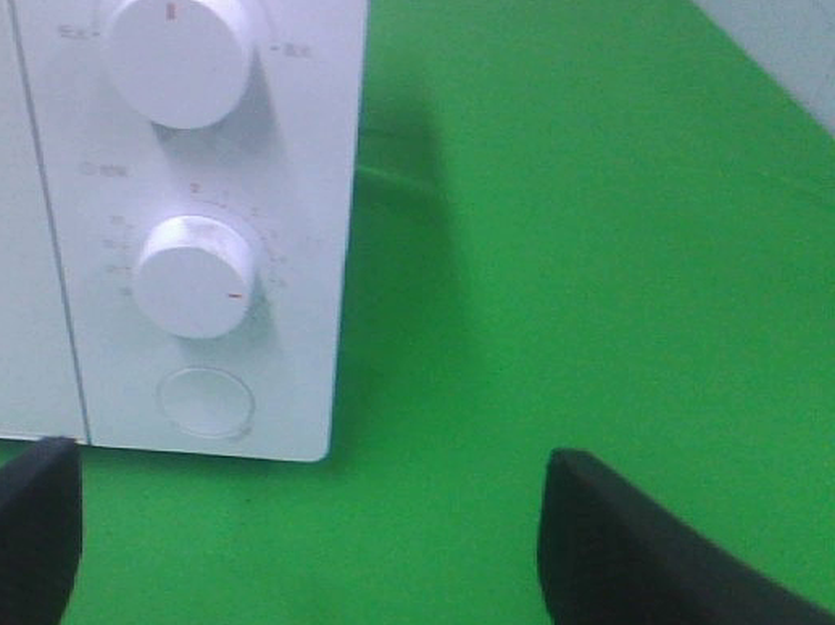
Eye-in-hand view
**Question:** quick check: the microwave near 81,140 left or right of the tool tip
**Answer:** For the microwave near 81,140, it's left.

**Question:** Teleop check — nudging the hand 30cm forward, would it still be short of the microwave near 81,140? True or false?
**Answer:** false

